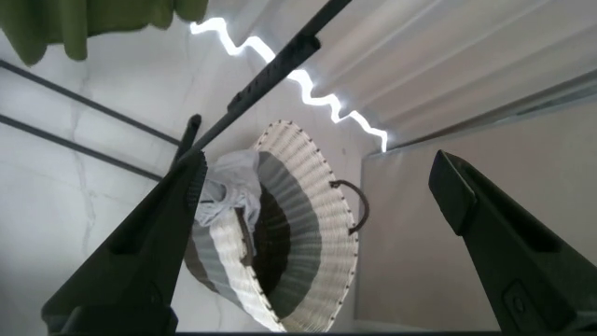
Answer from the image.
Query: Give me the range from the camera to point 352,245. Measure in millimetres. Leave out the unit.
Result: 792
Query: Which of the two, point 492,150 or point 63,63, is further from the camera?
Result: point 492,150
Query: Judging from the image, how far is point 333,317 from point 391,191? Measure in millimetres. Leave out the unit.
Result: 835
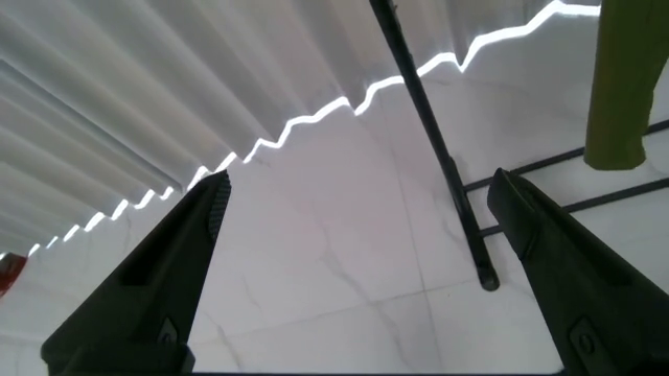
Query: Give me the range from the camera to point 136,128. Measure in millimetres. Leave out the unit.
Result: 1374
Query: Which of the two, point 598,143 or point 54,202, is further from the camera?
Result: point 54,202
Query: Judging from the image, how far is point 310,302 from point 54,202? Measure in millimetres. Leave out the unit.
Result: 1521
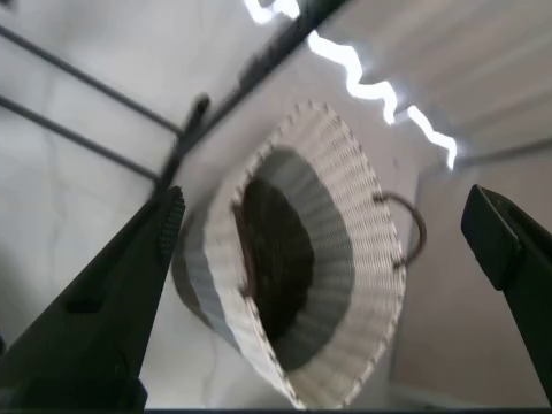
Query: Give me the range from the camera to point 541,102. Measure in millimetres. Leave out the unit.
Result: 1175
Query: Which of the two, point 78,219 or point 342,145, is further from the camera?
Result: point 78,219
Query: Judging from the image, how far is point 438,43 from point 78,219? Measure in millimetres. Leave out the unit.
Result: 1127
